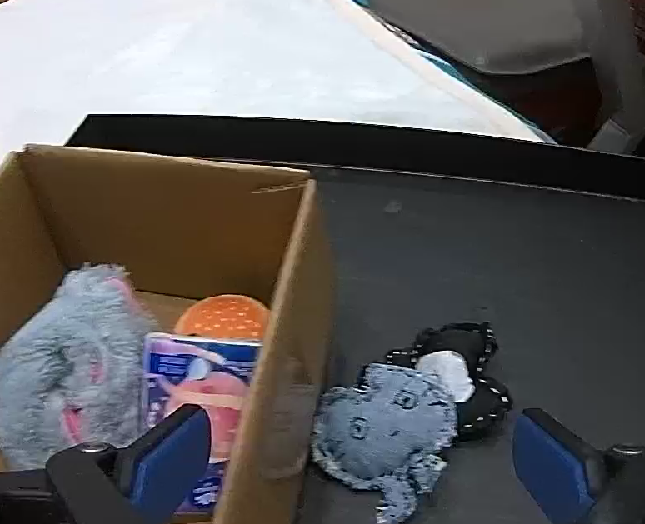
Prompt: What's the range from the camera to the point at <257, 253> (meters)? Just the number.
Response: 0.295

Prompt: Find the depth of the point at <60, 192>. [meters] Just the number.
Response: 0.293

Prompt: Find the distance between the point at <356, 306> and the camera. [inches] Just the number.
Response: 13.2

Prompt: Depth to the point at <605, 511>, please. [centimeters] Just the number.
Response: 7.0

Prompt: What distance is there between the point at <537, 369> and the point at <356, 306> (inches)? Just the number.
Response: 4.0

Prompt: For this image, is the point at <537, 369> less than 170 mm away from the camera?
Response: no

